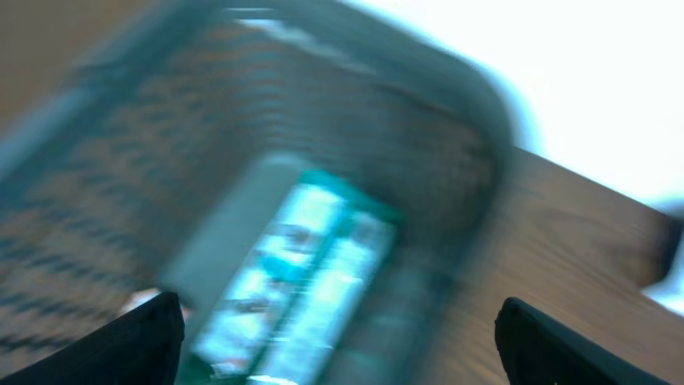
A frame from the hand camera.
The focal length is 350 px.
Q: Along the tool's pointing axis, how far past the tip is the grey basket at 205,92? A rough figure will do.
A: It's 0.28 m.
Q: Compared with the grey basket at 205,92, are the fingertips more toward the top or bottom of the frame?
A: The fingertips are nearer the bottom of the frame than the grey basket at 205,92.
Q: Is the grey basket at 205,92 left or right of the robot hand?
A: It's left for the grey basket at 205,92.
